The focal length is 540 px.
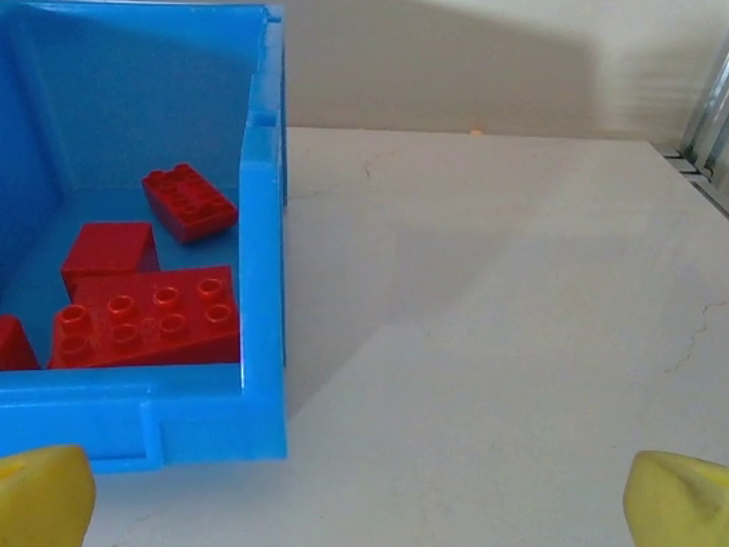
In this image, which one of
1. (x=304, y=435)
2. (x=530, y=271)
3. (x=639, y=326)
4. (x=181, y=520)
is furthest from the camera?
(x=530, y=271)

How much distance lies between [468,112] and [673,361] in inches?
12.02

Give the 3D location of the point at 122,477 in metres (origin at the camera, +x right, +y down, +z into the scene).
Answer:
(-0.087, 0.073, 0.192)

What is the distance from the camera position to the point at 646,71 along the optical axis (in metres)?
0.475

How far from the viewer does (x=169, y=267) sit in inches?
11.27

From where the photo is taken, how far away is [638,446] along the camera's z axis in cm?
21.7

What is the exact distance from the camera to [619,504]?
0.196 m

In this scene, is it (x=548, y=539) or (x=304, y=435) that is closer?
(x=548, y=539)

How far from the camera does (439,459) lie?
0.678 feet

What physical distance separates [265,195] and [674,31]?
1.494 feet

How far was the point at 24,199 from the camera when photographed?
28.5cm

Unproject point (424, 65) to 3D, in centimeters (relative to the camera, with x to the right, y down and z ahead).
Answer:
(5.1, -17.8, 46.8)

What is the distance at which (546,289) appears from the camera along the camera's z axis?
296 millimetres

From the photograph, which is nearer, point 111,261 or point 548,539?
point 548,539

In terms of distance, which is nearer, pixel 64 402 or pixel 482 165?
pixel 64 402

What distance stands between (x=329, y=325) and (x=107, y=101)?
0.190 metres

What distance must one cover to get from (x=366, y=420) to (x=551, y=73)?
1.253 ft

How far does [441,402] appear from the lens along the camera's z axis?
9.00 inches

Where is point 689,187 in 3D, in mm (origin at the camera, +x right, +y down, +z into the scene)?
(243, -64, 408)

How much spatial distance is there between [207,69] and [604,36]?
336 millimetres

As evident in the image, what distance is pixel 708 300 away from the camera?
0.976ft

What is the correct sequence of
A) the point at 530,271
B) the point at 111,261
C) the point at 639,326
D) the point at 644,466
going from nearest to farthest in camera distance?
the point at 644,466 → the point at 111,261 → the point at 639,326 → the point at 530,271

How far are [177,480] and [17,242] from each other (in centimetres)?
16.7
